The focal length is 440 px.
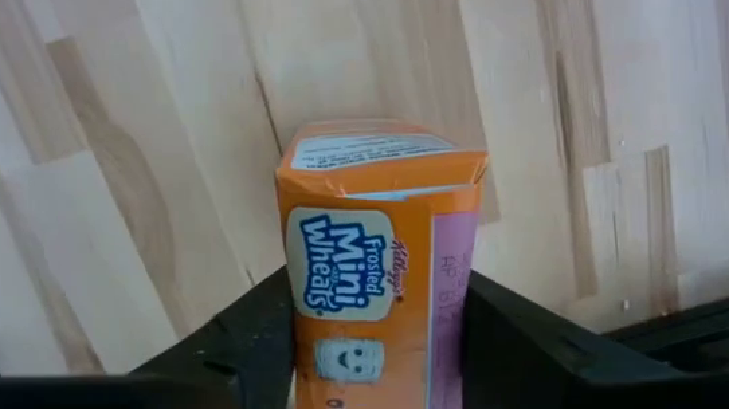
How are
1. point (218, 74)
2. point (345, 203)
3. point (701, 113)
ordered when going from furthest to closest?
1. point (701, 113)
2. point (218, 74)
3. point (345, 203)

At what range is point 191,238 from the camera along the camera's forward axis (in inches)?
8.59

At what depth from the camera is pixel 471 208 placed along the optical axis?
0.283ft

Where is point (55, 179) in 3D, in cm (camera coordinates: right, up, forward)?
(-15.0, 1.2, 20.5)

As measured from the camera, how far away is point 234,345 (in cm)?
6.5

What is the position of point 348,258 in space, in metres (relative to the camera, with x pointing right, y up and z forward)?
(-0.003, -0.010, 0.085)

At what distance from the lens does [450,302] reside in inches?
3.51

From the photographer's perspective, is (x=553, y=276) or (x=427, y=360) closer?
(x=427, y=360)

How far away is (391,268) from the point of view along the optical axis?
0.09 m

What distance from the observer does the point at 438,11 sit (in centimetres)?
19.9

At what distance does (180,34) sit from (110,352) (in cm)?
17.3

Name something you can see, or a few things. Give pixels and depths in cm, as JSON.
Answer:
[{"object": "tabletop", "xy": [117, 176], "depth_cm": 20.7}]

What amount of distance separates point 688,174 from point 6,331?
0.37m

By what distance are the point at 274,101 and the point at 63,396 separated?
18.3cm

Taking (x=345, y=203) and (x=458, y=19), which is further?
(x=458, y=19)

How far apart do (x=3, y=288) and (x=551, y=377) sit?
26.7cm

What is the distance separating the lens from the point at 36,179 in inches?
8.04

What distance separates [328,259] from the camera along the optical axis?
85 millimetres
